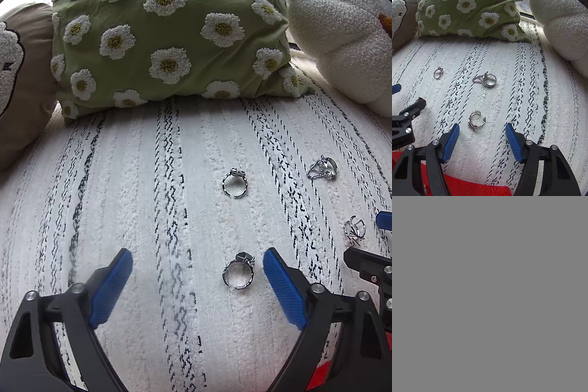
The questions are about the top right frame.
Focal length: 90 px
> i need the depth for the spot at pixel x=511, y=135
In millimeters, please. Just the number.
94
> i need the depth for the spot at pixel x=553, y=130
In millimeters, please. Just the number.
124
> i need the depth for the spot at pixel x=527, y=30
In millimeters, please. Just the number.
228
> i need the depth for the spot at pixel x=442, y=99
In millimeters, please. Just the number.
143
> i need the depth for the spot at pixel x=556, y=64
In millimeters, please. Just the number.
176
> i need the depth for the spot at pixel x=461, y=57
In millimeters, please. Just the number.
176
